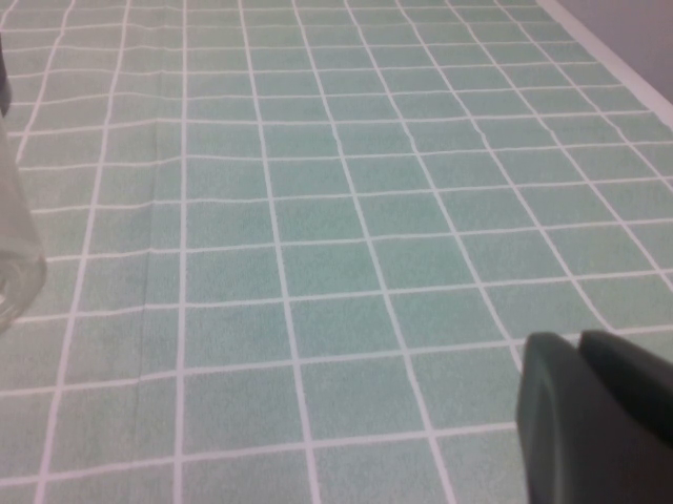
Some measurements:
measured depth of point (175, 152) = 37 centimeters
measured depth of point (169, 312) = 28 centimeters
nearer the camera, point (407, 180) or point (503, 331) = Point (503, 331)
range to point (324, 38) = 50 centimeters
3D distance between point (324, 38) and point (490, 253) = 26 centimeters
